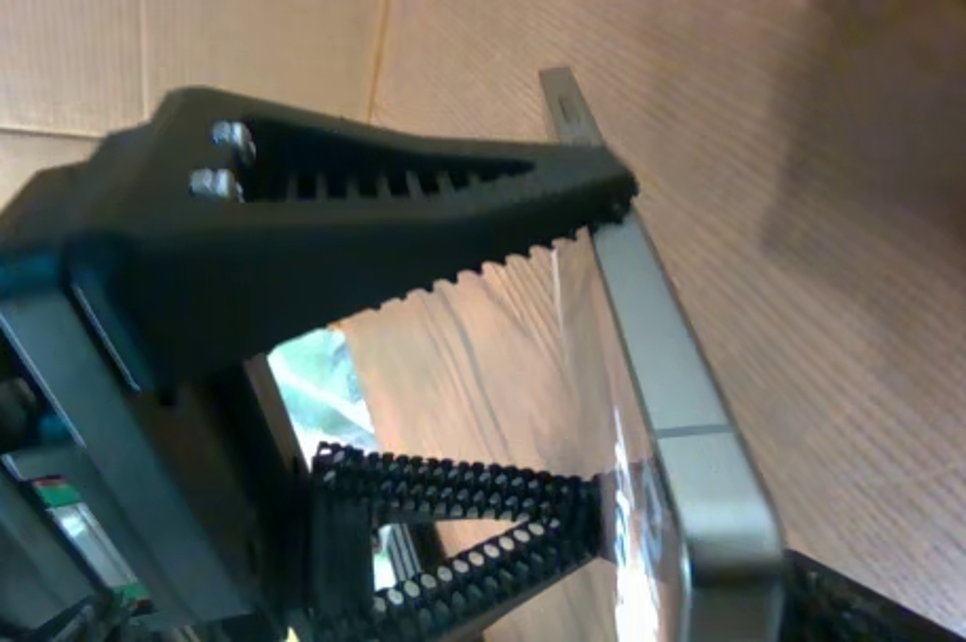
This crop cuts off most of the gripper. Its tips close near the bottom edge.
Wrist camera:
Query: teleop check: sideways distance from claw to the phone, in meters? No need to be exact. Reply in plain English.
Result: Should be 0.02 m right.
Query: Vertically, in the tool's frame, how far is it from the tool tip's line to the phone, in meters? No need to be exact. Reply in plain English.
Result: The phone is 0.03 m up.
